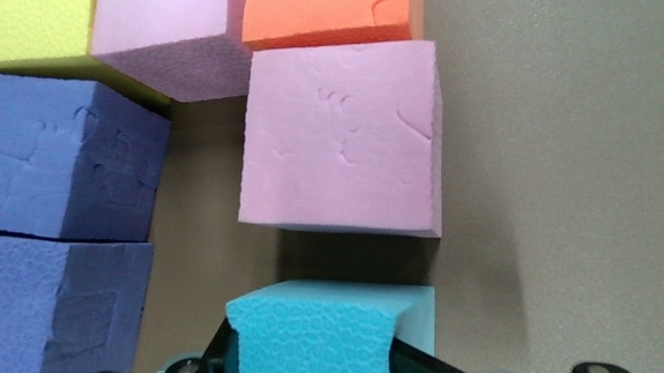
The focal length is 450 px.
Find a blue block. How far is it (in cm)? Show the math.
Pixel: (72, 155)
Opposite edges: (63, 238), (75, 81)
Apparent size = √((75 − 63)² + (238 − 81)²) = 157 px
Actual size ≈ 6.0 cm
Depth = focal length × actual size / apparent size = 450 × 6.0 / 157 = 17.2 cm
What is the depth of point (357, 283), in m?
0.188
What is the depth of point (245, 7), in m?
0.158
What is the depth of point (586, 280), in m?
0.169
